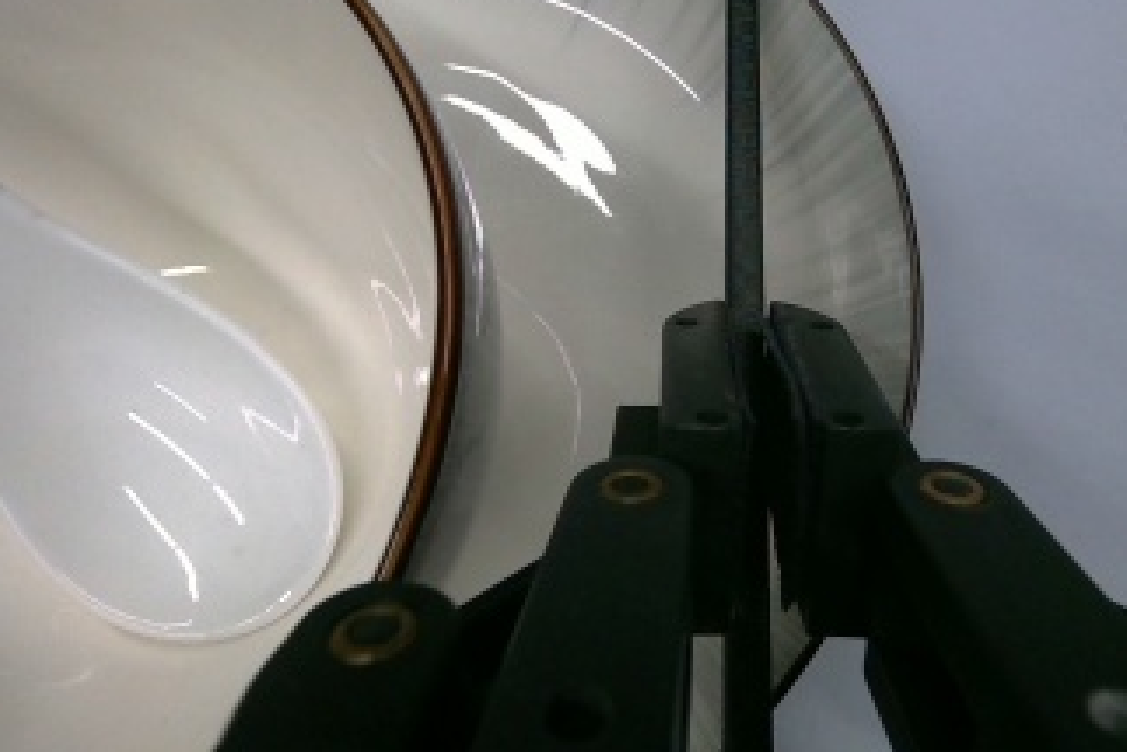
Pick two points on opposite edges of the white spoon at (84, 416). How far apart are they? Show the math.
Actual size ≈ 3.7 cm
Opposite edges: (2, 499), (197, 304)
Size in pixels = √((197 - 2)² + (499 - 304)²) = 276 px
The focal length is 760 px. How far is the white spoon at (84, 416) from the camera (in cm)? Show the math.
Depth = focal length × actual size / size in pixels = 760 × 3.7 / 276 = 10.2 cm
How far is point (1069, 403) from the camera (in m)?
0.143
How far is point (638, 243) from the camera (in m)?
0.139
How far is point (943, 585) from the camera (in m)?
0.060
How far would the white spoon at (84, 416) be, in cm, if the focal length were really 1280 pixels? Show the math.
Depth = focal length × actual size / size in pixels = 1280 × 3.7 / 276 = 17.2 cm
